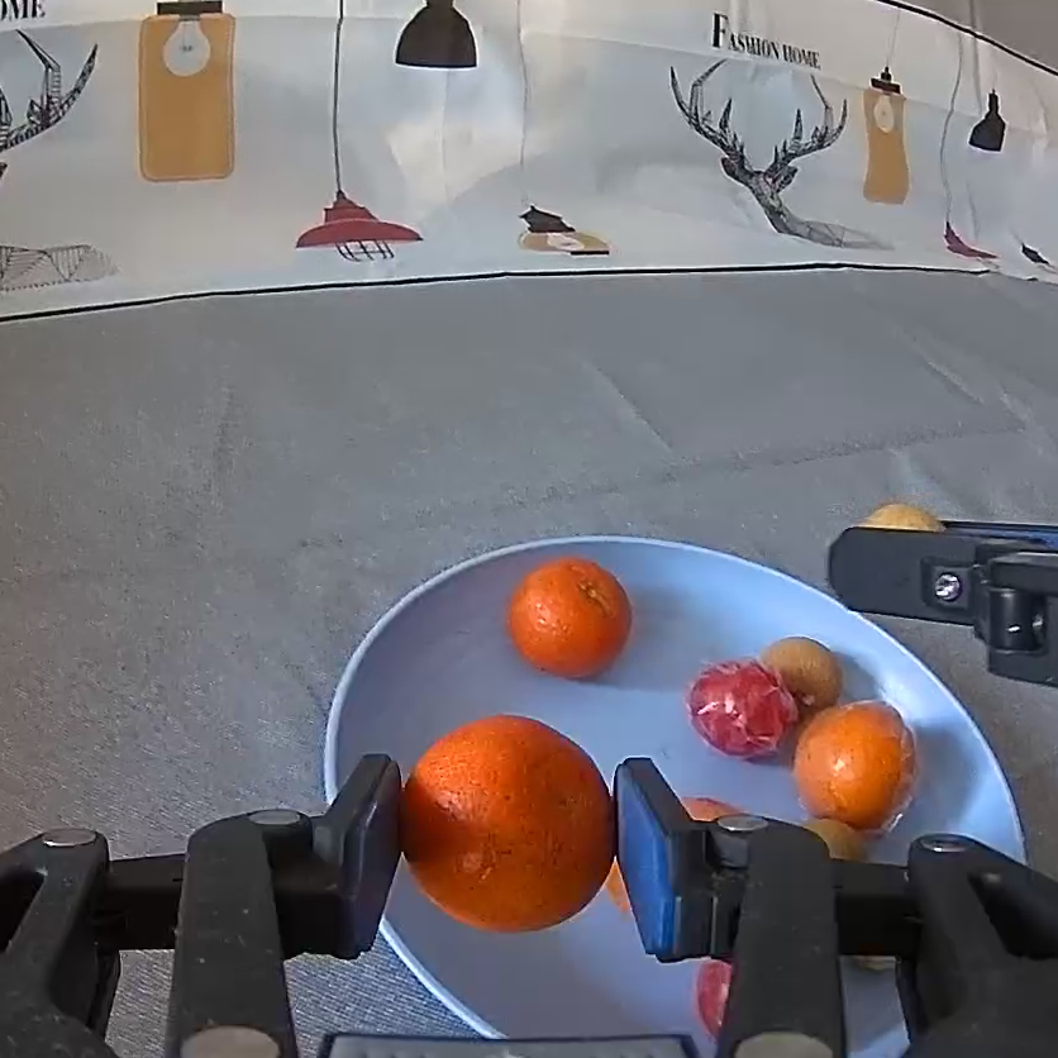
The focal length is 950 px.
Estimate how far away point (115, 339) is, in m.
0.427
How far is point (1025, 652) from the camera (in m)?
0.144
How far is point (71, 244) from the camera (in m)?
0.487
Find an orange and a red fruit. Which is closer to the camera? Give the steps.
Orange: at (504, 819), depth ≈ 13.2 cm
Red fruit: at (742, 708), depth ≈ 26.8 cm
Depths: 13.2 < 26.8
Closer to the camera: orange
